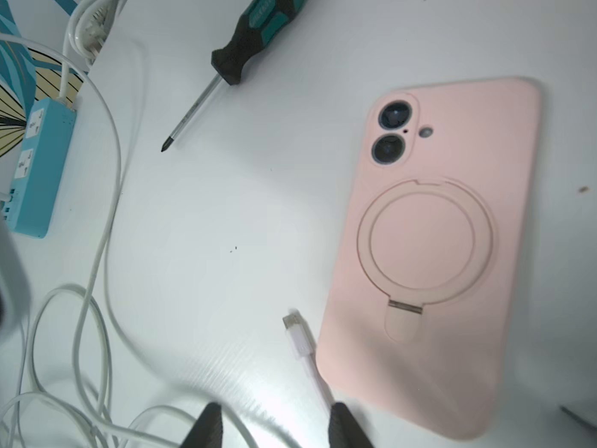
Is the pink-cased phone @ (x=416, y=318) at a distance of less than 20 cm from the tips of the gripper fingers?
Yes
